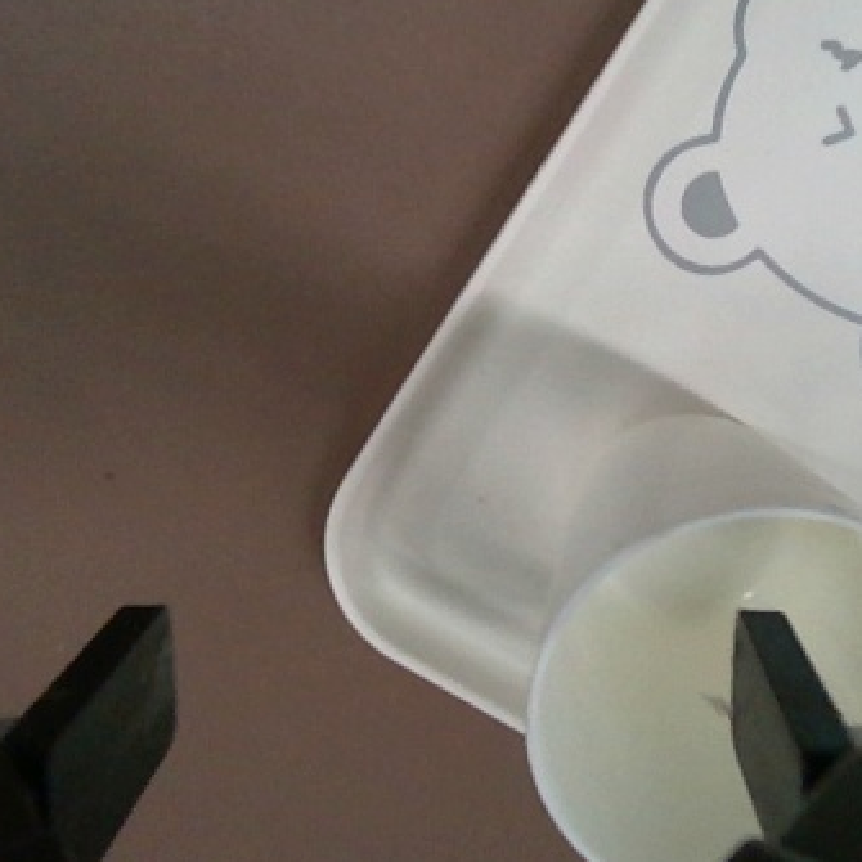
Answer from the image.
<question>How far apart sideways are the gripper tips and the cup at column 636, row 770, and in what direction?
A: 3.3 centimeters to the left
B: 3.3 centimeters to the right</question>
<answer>B</answer>
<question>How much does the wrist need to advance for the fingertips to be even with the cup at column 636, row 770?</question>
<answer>1.7 centimeters</answer>
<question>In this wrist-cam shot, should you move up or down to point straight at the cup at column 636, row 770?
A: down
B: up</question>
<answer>A</answer>
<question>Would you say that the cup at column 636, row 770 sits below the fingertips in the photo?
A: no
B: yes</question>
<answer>B</answer>
